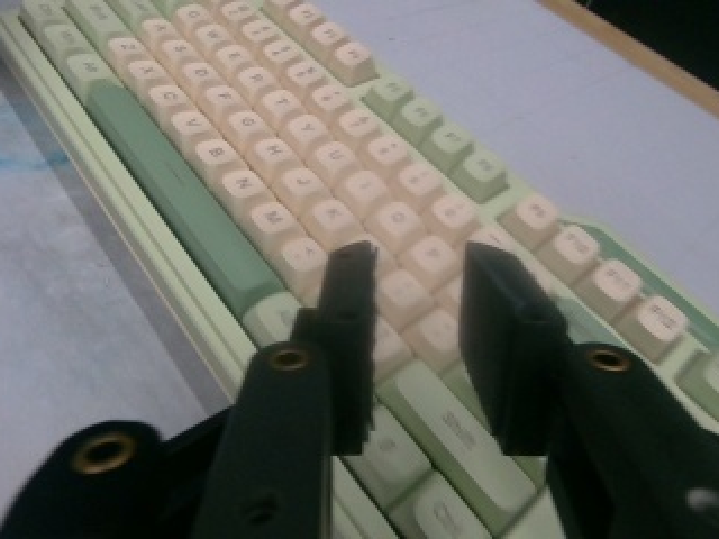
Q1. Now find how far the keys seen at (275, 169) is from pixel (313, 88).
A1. Straight line: 5.2 centimetres.

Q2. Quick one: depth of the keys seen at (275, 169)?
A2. Roughly 18.5 centimetres.

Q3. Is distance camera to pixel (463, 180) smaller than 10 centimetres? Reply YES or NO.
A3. NO

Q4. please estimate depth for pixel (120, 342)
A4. Looks like 16.4 centimetres.

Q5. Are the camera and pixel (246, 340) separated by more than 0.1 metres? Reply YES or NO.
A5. YES

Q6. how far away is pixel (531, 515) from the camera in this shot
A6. Approximately 13.0 centimetres.

